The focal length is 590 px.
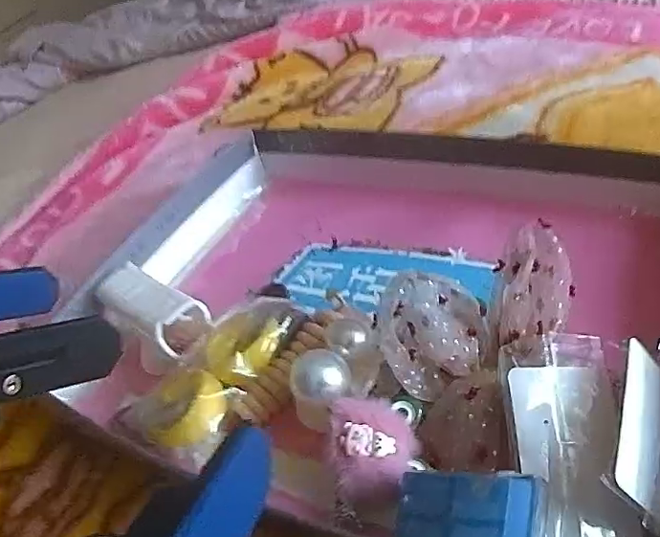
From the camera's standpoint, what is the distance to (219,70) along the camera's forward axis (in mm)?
596

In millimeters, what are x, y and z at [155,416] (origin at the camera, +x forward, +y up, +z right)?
(235, -60, -76)

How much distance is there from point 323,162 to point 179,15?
697 mm

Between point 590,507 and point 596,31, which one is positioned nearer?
point 590,507

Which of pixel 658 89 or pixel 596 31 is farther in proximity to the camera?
pixel 596 31

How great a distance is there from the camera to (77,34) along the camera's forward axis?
3.169 feet

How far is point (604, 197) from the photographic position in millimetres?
291

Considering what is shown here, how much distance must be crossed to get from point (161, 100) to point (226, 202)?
24.9cm

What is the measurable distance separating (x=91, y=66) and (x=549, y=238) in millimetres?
930

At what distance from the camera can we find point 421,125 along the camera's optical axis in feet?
1.359

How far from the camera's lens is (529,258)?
22.2 cm

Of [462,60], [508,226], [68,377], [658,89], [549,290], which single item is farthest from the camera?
[462,60]

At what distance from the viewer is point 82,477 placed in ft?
0.847

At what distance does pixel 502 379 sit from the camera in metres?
0.196

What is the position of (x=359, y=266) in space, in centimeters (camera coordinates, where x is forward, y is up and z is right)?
(30.7, 0.1, 1.5)

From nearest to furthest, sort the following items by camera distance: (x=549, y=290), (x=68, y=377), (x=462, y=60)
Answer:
(x=68, y=377) → (x=549, y=290) → (x=462, y=60)

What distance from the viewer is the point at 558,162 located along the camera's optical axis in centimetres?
29.7

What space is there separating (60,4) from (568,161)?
2.627 meters

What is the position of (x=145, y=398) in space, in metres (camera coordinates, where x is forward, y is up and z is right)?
(0.249, -0.056, -0.084)

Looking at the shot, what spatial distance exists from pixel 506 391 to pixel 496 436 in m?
0.016

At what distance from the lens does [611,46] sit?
467 millimetres

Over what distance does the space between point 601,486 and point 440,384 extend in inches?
2.73

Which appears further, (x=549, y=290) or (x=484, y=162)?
(x=484, y=162)
